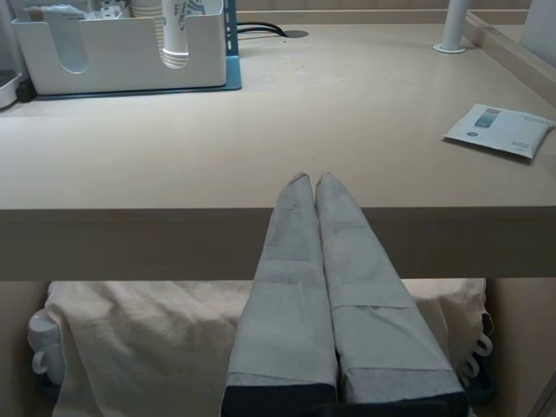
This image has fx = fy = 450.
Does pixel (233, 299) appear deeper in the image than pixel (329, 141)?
yes
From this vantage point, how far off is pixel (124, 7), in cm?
62.9 cm.
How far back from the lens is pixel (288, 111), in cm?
About 59.1 cm.
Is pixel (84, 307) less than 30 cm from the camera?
no
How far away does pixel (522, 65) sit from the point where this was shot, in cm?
About 67.7 cm from the camera.
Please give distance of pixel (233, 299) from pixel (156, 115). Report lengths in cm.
Around 31.9 cm.
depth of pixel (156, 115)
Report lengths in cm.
Pixel (156, 115) sits about 58.6 cm away.
